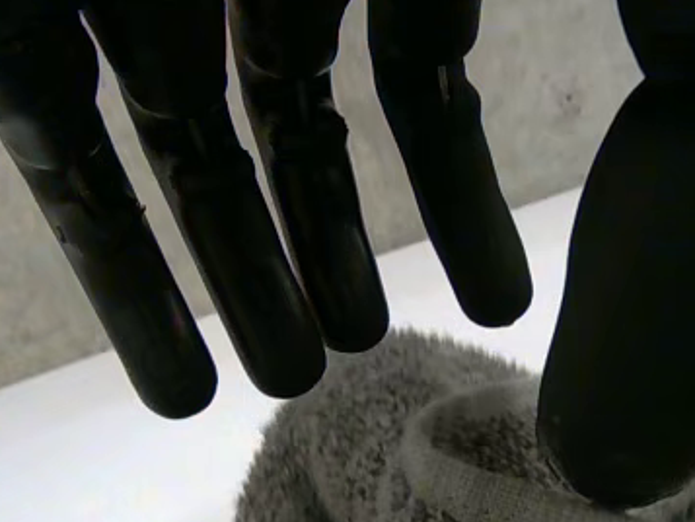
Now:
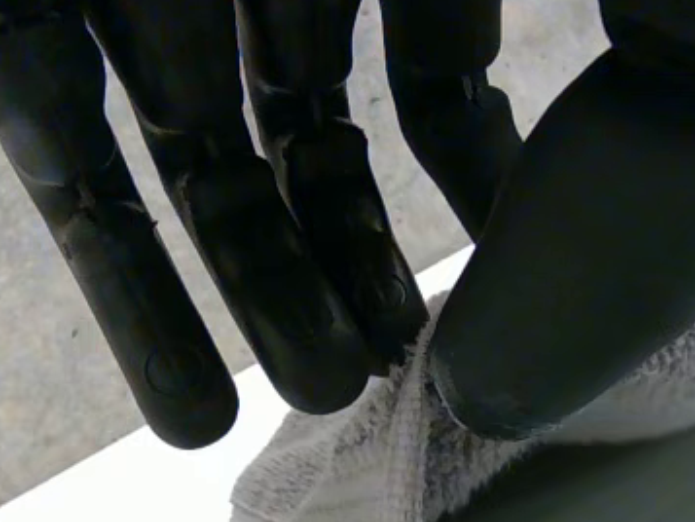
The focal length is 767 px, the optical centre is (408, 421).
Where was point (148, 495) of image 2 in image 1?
[123, 426]
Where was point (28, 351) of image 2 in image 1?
[18, 230]
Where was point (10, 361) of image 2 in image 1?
out of view
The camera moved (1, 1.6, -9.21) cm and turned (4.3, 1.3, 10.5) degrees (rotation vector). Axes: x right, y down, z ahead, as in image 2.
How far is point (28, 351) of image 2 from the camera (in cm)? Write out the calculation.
Match in image 1: (18, 230)
Lens distortion: small
With the camera's turn undone = (18, 230) rotated by (-4.3, -1.3, -10.5) degrees = (-22, 363)
Parallax in x = -22 - 28 = -50 px
Pixels from centre = -22 - 408 = -430 px
Depth = (focal length × move right - pixels from centre × move ahead) / parallax = (767 × 1 - (-430) × (-9.21)) / (-50) = (767 - 3960.3) / (-50) = -3193.3 / (-50) = 63.9 cm
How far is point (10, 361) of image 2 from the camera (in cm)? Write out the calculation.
Match in image 1: out of view, so can't triangulate
Estimated depth ≈ 63.8 cm
